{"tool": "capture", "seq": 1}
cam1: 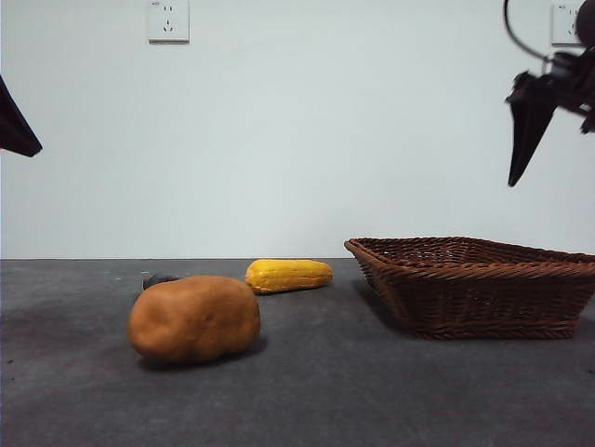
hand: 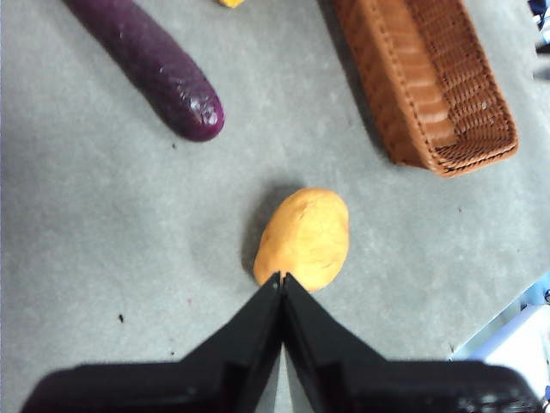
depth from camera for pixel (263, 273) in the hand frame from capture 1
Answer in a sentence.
It's roughly 267 millimeters from the lens.
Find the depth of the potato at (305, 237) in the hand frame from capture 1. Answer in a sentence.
It's 260 millimeters away.
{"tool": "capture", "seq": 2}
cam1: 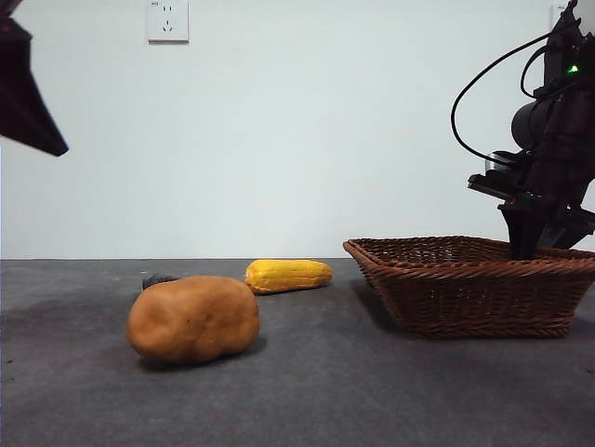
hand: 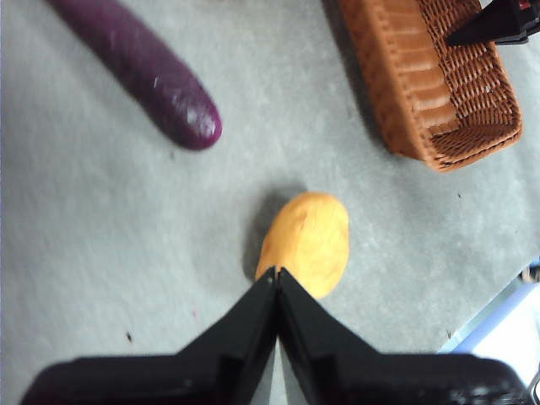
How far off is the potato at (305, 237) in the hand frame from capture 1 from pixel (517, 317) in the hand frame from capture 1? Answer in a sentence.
I get 374 millimeters.
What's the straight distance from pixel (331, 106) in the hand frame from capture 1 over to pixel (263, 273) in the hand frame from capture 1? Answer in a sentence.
That's roughly 198 millimeters.
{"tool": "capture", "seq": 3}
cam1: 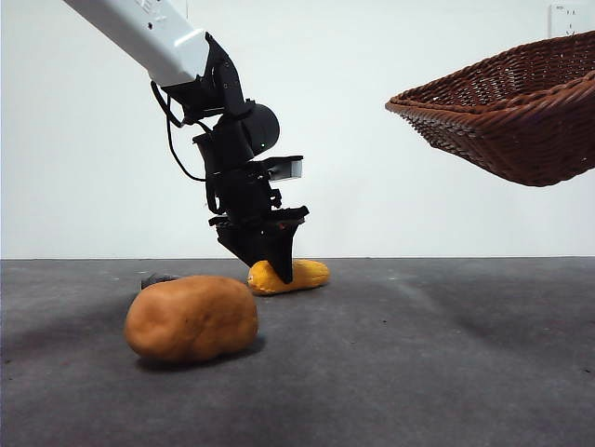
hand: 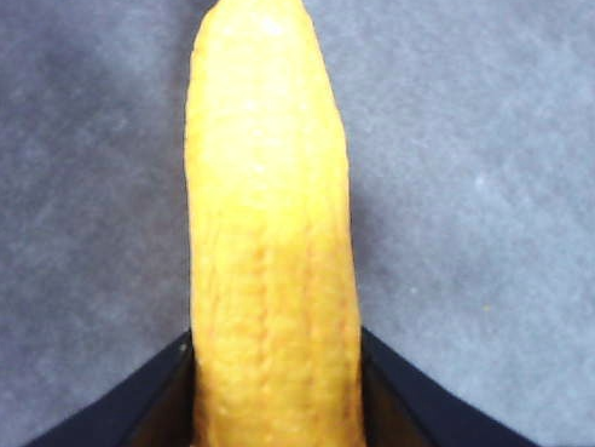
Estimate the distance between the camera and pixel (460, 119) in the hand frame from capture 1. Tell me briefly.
Roughly 488 millimeters.
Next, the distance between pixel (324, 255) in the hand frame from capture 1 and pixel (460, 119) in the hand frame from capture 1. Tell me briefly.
Looks like 328 millimeters.
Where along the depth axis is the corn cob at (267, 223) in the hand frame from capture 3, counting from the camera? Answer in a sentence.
It's 113 millimeters away.
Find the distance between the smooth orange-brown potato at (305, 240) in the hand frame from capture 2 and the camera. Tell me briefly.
260 millimeters or so.
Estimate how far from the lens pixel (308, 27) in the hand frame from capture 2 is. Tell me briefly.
Close to 375 millimeters.
